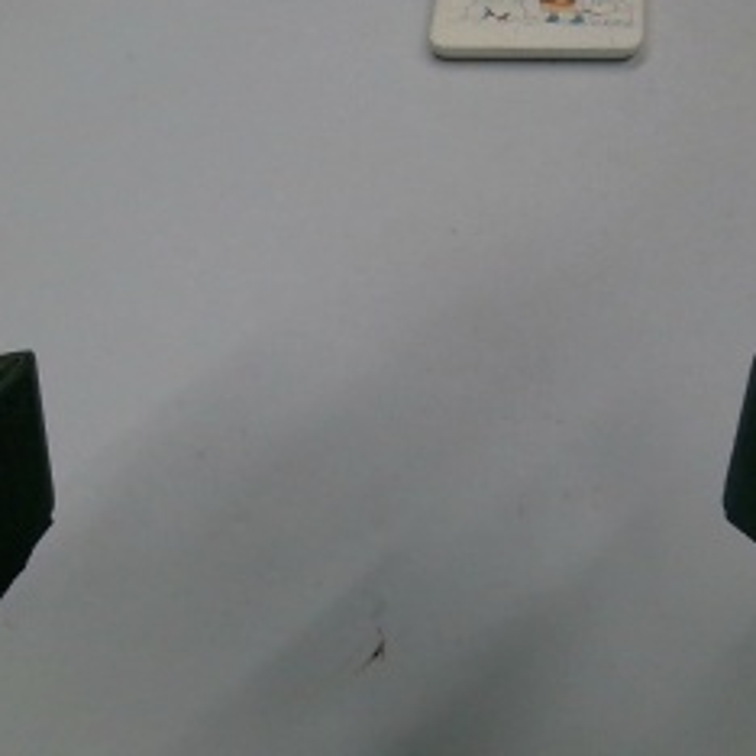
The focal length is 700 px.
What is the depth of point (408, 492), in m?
0.145
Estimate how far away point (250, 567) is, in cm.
14.3
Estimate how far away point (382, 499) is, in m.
0.145
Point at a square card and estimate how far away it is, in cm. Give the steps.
Location: (499, 21)
Edge pixels: (434, 19), (641, 19)
Size in pixels = 641 − 434 = 207 px
Physical size ≈ 5.6 cm
Distance from the camera = focal length × physical size / size in pixels = 700 × 5.6 / 207 = 18.9 cm
